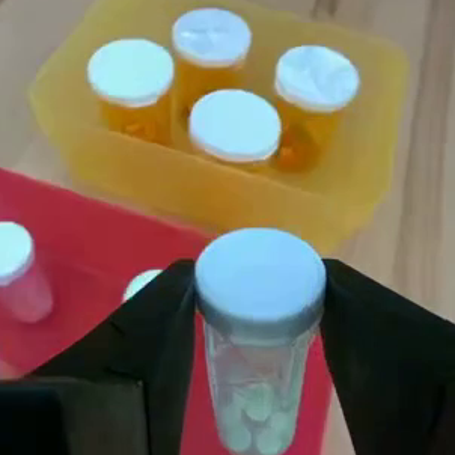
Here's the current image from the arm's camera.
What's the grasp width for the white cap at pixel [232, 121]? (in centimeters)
4.6

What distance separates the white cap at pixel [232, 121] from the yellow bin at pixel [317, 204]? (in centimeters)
5.8

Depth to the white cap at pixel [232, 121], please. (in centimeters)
24.3

